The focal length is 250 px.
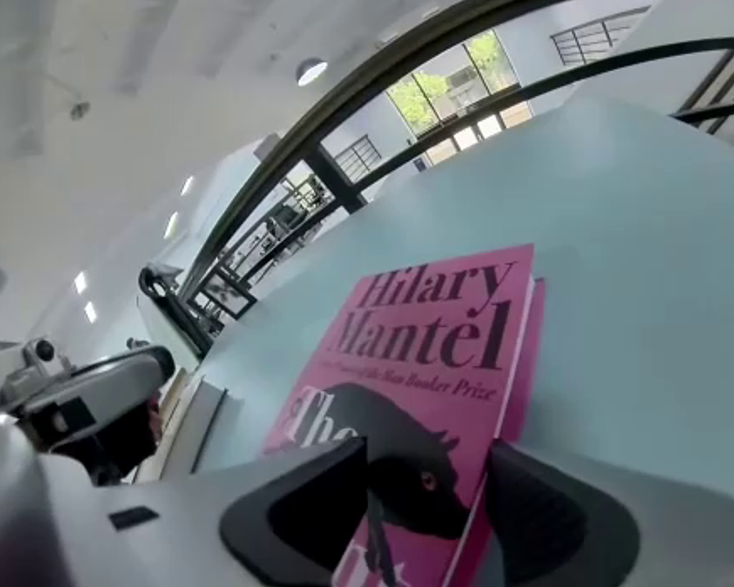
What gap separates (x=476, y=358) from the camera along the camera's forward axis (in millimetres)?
107

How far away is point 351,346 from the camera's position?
15.7 centimetres

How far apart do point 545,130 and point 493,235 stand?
0.27 meters

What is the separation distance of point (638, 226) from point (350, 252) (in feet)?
1.35

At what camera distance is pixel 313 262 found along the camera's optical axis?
1.948 feet

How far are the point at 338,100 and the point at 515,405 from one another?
717 millimetres

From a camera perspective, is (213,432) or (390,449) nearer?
(390,449)

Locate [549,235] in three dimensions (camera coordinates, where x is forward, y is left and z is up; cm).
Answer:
(16.7, -14.2, 5.0)

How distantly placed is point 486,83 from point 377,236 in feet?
23.28

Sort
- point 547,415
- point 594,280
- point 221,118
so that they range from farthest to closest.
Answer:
1. point 221,118
2. point 594,280
3. point 547,415

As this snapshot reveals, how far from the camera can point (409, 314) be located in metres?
0.14

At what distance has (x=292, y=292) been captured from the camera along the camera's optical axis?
541mm

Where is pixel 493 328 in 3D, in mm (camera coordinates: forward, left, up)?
(111, -60, -16)

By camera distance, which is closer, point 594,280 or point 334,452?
point 334,452

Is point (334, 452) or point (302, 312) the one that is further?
point (302, 312)

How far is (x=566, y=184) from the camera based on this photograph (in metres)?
0.19

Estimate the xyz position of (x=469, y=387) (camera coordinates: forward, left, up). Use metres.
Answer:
(0.102, -0.045, -0.042)

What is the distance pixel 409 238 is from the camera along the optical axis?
13.23 inches

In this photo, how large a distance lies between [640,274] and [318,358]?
0.691 ft

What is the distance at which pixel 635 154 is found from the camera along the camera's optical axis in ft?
0.48

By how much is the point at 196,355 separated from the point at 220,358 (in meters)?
0.57

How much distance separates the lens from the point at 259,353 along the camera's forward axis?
1.442 ft

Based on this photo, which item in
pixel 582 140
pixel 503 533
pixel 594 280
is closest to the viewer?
pixel 503 533
